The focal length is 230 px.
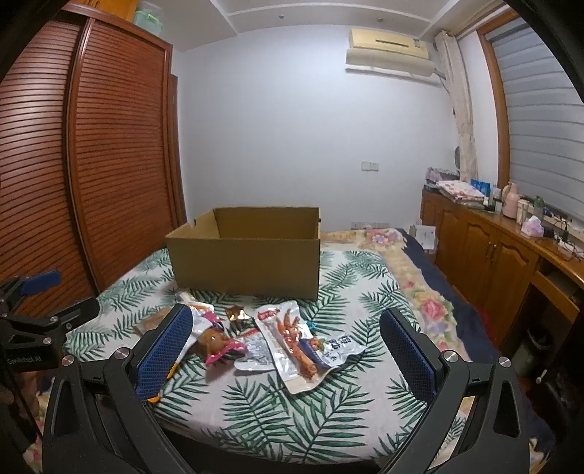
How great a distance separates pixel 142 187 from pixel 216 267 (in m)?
0.938

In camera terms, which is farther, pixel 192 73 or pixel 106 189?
pixel 192 73

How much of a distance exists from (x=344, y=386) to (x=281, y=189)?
210.6cm

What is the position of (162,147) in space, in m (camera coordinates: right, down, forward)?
(-0.760, -0.580, 1.141)

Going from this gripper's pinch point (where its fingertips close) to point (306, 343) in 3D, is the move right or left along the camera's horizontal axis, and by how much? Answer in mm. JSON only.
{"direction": "right", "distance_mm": 27}

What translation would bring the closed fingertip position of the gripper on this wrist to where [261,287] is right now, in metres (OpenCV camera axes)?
(-0.048, 0.051, 0.294)

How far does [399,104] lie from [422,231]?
1289 mm

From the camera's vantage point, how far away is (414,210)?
6.889ft

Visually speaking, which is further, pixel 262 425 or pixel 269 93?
pixel 269 93

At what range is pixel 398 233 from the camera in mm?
1387

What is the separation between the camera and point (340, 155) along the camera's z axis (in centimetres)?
201.4

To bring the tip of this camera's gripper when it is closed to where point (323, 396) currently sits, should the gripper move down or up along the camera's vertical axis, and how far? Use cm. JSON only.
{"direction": "down", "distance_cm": 15.1}

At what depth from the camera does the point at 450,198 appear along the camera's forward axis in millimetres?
1424

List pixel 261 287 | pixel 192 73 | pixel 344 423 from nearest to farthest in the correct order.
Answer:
pixel 344 423
pixel 261 287
pixel 192 73

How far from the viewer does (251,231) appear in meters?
0.632

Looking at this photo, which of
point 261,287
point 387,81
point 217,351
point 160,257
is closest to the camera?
point 217,351

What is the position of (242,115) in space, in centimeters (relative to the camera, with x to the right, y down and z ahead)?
(-43.6, -126.7, 196.7)

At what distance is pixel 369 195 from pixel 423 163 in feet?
2.321

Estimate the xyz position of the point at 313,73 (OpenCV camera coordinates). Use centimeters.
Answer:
(26.9, -163.7, 172.3)

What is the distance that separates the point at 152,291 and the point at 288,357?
35.4 cm

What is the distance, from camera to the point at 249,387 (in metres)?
0.239

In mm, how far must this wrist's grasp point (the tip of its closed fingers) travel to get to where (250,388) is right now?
189

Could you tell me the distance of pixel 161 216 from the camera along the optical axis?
47.34 inches

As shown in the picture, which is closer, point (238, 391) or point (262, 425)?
point (262, 425)

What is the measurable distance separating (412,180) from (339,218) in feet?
2.897

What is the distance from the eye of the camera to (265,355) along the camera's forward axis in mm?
283

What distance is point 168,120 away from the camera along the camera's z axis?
3.720 feet
